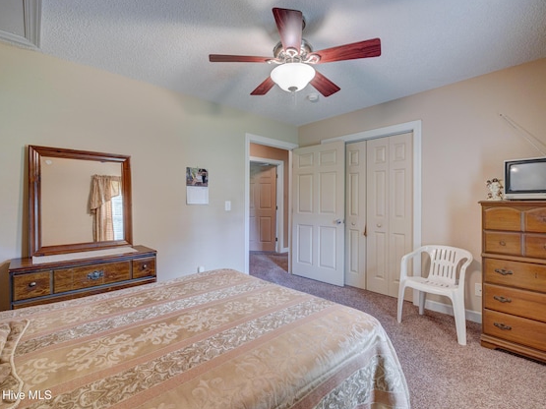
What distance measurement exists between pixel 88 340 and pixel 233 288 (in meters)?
0.74

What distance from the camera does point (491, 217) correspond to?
2052mm

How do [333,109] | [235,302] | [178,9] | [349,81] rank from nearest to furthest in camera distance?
[235,302] → [178,9] → [349,81] → [333,109]

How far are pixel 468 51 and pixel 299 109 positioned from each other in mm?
1870

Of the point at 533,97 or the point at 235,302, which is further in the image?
the point at 533,97

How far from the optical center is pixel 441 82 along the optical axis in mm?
2623

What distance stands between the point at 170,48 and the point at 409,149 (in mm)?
2706

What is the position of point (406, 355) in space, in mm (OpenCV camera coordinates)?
(1045, 1176, 1985)

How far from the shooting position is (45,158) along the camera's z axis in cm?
223

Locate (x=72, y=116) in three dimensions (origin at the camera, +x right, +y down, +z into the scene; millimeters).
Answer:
(-1797, -790, 2353)

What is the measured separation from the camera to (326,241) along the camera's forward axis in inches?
147

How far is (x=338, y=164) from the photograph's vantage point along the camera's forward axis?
3595 mm

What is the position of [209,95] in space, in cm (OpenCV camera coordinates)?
(-75, -128, 305)

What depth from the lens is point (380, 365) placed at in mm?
1118

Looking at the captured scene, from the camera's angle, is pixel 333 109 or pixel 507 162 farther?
pixel 333 109

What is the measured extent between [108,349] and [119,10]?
6.56 ft

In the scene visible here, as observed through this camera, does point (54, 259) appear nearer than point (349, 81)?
Yes

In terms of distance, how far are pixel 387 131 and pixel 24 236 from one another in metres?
3.77

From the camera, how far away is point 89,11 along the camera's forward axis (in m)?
1.72

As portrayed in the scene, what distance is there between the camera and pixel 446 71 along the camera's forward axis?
2.40 metres

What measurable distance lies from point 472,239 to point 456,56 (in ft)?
5.59

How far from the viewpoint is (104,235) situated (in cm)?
251

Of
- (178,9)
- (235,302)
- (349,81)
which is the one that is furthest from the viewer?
(349,81)
